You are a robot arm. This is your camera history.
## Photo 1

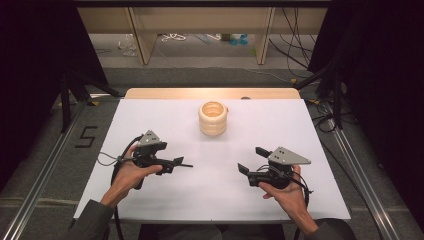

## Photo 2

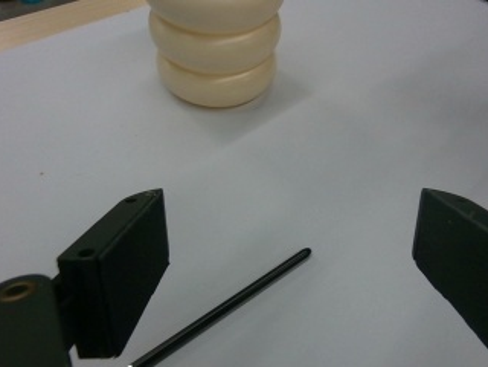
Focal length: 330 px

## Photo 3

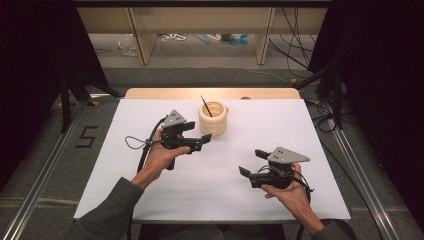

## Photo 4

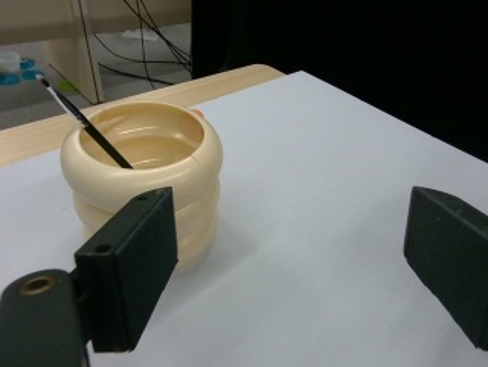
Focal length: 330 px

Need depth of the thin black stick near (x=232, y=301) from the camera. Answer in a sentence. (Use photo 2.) Seen from the camera, the thin black stick near (x=232, y=301) lies at a depth of 18 centimetres.
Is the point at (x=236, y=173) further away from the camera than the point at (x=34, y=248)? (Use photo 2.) Yep.
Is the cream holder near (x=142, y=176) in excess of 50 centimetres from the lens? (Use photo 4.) Nope.
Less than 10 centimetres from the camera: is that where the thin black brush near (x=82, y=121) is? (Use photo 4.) Nope.
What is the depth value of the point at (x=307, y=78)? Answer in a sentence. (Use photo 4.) The estimated depth of the point at (x=307, y=78) from the camera is 56 centimetres.
